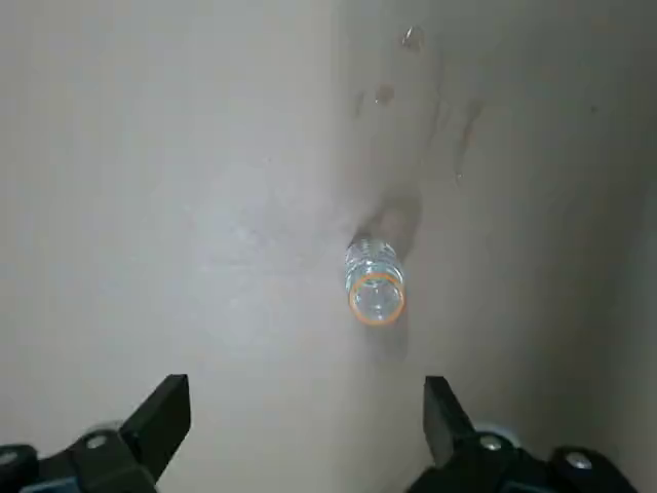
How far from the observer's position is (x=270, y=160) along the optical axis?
1.246 ft

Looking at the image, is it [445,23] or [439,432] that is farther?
[445,23]

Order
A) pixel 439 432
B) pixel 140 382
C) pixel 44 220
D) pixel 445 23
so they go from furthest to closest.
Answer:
pixel 140 382 → pixel 44 220 → pixel 445 23 → pixel 439 432

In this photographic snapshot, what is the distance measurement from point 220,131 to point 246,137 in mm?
25

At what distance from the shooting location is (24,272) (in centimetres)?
41.3

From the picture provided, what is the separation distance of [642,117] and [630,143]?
2.3cm

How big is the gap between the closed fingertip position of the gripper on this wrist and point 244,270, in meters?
0.268

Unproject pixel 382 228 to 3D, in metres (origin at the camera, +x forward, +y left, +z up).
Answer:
(0.396, -0.052, 0.023)

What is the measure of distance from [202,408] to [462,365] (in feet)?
0.975

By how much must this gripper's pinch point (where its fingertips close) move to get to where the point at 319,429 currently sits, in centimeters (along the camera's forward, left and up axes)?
(30.4, 0.4, -15.5)

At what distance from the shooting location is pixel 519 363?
0.433m

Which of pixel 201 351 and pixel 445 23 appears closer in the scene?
pixel 445 23

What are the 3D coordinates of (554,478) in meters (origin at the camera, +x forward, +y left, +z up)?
(0.090, -0.051, -0.051)

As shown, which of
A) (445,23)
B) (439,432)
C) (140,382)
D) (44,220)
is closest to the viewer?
(439,432)

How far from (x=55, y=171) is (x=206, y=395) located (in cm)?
28.1

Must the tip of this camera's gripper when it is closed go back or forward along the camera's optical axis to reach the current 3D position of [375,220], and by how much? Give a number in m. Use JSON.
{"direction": "forward", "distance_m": 0.238}

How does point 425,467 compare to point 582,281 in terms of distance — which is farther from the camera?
point 425,467

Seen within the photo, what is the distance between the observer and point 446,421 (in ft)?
0.355

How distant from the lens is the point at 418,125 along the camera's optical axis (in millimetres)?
369

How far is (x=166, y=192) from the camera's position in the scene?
389 mm

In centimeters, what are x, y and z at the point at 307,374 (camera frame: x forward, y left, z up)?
(44.1, 2.5, -13.5)

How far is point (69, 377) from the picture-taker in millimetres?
447

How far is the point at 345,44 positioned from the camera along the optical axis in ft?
1.153

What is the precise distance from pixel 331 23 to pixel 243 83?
94mm

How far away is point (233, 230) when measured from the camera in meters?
0.398

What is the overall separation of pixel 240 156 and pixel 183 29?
119 mm

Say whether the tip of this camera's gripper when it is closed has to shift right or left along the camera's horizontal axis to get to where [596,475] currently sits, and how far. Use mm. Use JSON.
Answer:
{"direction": "right", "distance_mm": 65}
